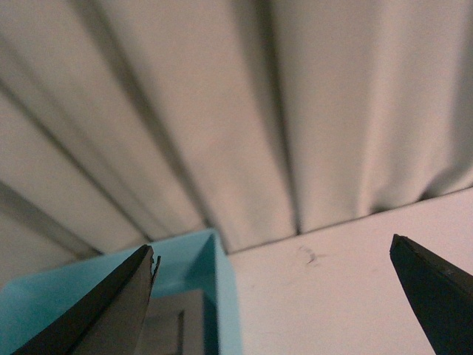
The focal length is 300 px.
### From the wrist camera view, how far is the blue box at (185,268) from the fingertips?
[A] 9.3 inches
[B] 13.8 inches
B

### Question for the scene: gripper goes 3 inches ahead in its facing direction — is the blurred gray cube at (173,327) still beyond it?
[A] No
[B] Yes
B

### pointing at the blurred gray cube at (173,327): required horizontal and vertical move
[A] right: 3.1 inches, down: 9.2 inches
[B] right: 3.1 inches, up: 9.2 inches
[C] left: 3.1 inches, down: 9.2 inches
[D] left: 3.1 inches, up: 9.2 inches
C

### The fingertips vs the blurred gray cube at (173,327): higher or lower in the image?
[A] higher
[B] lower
A

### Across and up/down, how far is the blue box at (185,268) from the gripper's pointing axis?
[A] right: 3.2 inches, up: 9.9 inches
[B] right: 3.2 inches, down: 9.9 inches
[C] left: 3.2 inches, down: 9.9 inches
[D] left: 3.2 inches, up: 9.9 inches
C

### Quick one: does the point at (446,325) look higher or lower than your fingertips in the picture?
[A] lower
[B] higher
A

